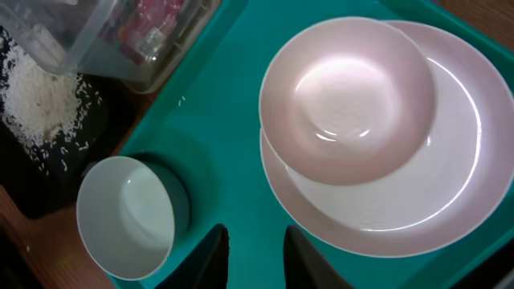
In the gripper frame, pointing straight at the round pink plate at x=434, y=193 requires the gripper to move down.
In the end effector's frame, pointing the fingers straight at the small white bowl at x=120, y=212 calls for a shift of 0.156 m left and 0.126 m down.
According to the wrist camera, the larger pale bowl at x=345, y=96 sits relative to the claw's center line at 0.014 m up.
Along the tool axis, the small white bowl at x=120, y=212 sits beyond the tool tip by 0.166 m.
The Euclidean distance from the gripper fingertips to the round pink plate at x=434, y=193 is 0.185 m.
